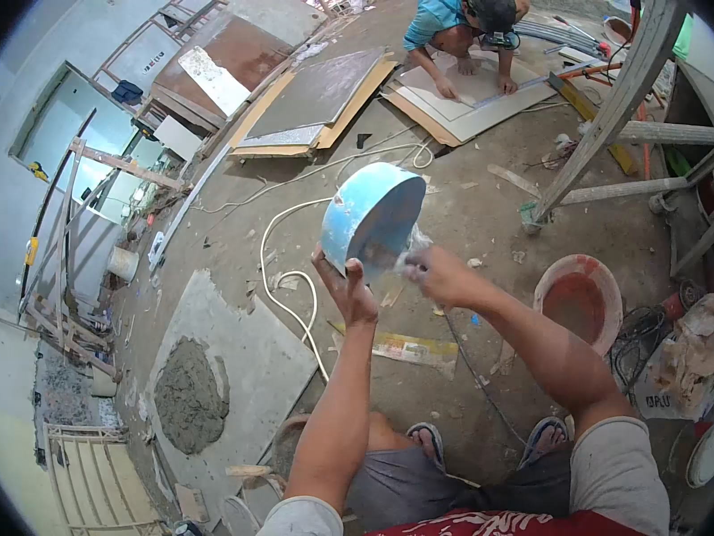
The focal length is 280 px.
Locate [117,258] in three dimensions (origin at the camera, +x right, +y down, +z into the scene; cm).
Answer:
(-259.0, -10.6, 211.7)

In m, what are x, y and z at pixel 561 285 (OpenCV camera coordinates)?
(0.516, 0.043, 0.553)

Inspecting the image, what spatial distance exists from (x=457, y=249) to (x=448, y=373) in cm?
37.0

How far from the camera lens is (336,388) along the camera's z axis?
1.099 ft

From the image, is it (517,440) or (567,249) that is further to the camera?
(567,249)

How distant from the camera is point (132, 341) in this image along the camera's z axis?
1.765 metres

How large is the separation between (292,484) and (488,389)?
0.560 m

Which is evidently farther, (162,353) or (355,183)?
(162,353)

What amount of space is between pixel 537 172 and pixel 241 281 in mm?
1308

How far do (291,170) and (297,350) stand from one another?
3.003ft

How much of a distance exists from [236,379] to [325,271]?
878 mm

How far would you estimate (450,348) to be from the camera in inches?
27.85

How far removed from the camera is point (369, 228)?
0.415m

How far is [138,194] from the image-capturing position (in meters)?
3.305

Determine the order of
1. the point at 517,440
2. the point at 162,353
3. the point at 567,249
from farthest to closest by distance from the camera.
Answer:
the point at 162,353 → the point at 567,249 → the point at 517,440

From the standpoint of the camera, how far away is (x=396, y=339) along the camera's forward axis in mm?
792

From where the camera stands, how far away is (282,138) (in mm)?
1340

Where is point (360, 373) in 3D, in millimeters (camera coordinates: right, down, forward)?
(4, 141, 349)

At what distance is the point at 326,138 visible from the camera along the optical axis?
3.876 ft

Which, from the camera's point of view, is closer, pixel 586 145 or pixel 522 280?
pixel 586 145

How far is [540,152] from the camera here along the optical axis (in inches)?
30.66

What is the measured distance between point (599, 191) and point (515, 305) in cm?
46.7

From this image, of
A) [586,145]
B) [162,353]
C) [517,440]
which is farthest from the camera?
[162,353]
